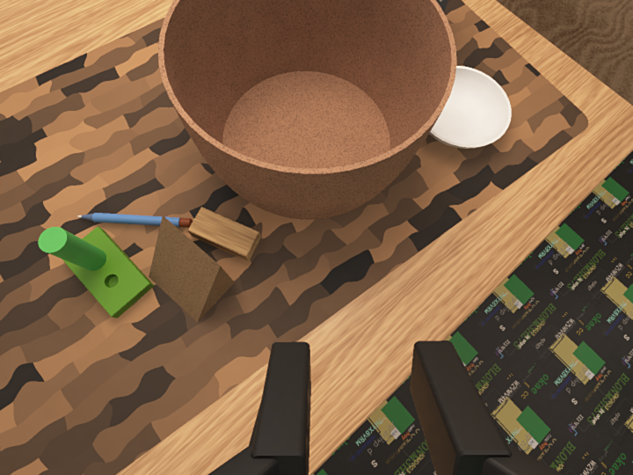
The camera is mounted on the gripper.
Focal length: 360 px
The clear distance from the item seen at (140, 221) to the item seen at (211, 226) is 0.5 centimeters.
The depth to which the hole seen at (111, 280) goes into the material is 0.8 centimeters.
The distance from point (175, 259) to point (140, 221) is 7.5 centimeters.
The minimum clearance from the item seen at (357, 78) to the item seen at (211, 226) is 2.1 centimeters.
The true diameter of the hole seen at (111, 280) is 1.3 centimeters.
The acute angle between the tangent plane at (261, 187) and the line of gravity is 2°.
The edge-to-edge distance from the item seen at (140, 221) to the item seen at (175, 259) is 1.2 centimeters.
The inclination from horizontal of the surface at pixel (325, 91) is 0°.
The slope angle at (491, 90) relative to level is 61°.
